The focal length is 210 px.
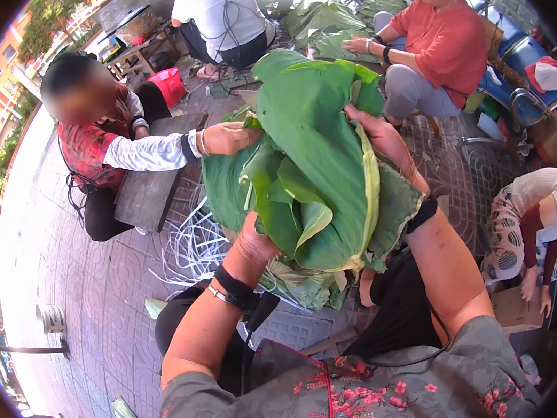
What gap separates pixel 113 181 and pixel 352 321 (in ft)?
3.687

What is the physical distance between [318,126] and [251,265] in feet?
0.687

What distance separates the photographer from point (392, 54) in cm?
53.7

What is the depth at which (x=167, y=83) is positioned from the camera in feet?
3.554

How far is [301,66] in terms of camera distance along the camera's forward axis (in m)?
0.225

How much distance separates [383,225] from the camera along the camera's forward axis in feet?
0.685

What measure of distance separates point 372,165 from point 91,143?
2.190ft

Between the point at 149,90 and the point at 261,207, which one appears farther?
the point at 149,90

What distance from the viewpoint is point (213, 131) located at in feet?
1.376

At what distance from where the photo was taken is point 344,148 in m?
0.215

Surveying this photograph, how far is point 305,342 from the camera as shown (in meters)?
0.719

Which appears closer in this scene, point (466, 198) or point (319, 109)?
point (319, 109)

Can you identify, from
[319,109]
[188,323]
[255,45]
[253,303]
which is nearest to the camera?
[319,109]

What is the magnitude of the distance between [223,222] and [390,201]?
14.90 inches

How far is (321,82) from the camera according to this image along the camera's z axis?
0.704 feet

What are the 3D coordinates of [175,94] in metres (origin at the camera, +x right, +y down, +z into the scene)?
(-0.702, -0.787, 1.185)

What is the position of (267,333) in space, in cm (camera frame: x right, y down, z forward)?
(-4.5, 50.2, 75.8)

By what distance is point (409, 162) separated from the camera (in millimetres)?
228

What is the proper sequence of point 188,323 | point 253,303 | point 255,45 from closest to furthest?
point 188,323 < point 253,303 < point 255,45

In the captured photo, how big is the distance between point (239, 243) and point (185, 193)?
794 mm

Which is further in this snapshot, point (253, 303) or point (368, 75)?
point (253, 303)

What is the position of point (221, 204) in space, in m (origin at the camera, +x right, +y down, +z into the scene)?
(-0.133, -0.011, 0.489)

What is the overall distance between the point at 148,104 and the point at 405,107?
3.320ft
